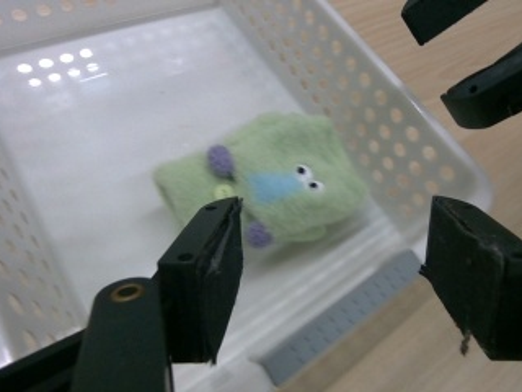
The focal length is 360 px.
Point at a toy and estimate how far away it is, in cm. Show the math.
Pixel: (278, 165)
Edge pixels: (233, 132), (288, 240)
Span in pixels = sqrt((288 - 233)^2 + (240 - 132)^2) = 121 px
Actual span: about 7.1 cm
Depth = focal length * actual span / span in pixels = 360 * 7.1 / 121 = 21.1 cm
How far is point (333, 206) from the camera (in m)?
0.207
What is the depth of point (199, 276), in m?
0.069
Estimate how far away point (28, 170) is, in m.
0.216
